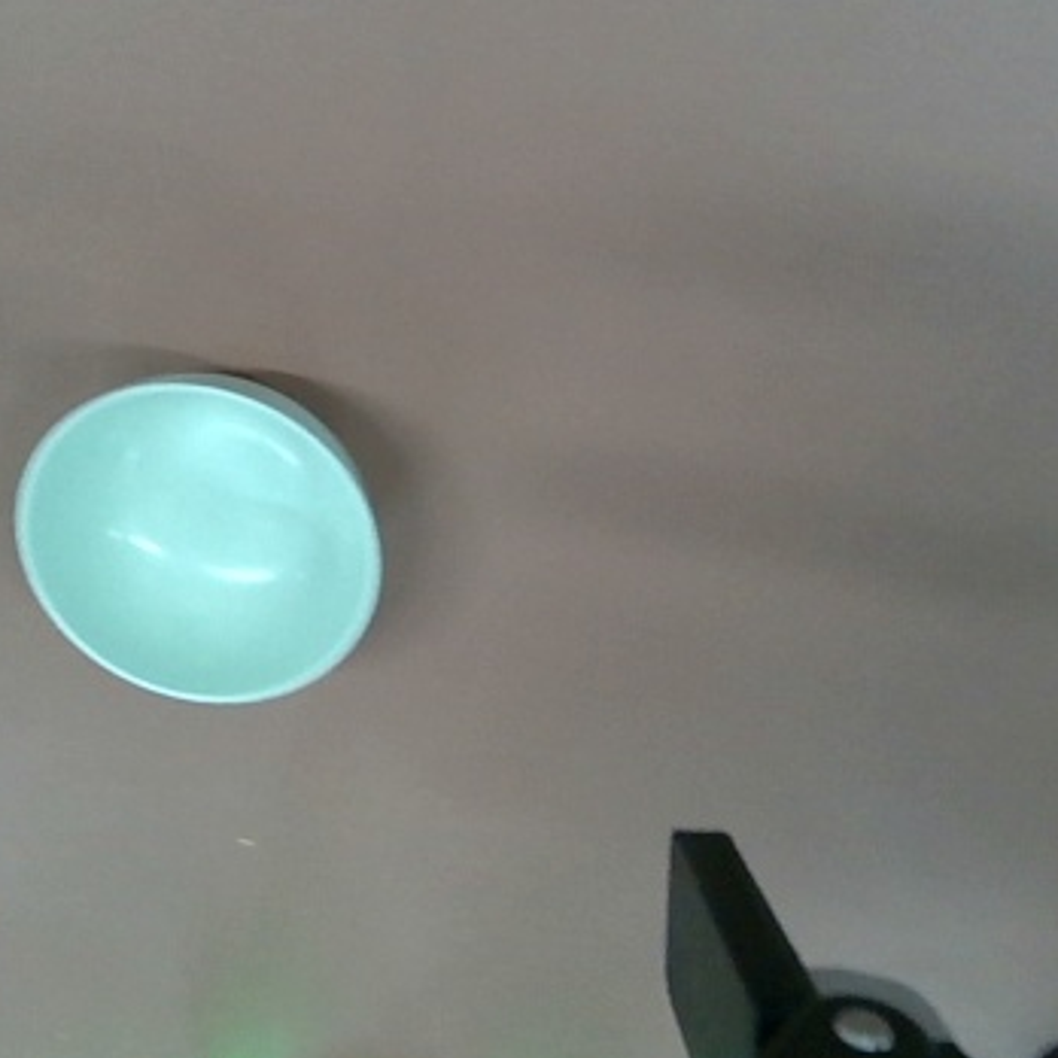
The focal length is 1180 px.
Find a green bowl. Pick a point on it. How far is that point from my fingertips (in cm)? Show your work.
Where the fingertips would meet: pixel (334, 856), depth ≈ 16.4 cm
Green bowl: pixel (199, 542), depth ≈ 48.9 cm
Ahead = object depth - fingertip depth = 48.9 - 16.4 = 32.5 cm
Right of the fingertips ≈ -7.8 cm
Down from the fingertips ≈ -1.2 cm
Distance = sqrt(ahead^2 + right^2 + down^2) = sqrt(32.5^2 + (-7.8)^2 + (-1.2)^2) = 33.4 cm
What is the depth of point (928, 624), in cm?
48.3
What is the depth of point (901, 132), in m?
0.404
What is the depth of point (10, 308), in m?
0.462
